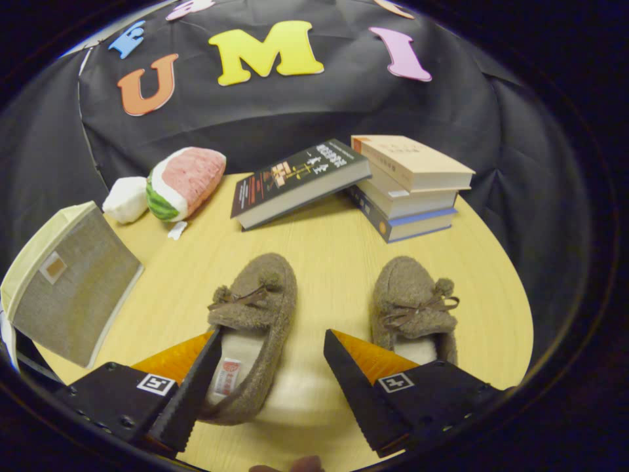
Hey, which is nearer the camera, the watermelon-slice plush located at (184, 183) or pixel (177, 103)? watermelon-slice plush located at (184, 183)
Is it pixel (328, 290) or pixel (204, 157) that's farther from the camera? pixel (204, 157)
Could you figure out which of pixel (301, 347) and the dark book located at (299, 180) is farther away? dark book located at (299, 180)
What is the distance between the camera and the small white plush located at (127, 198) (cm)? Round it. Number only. 37
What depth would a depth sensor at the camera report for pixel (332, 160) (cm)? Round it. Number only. 38
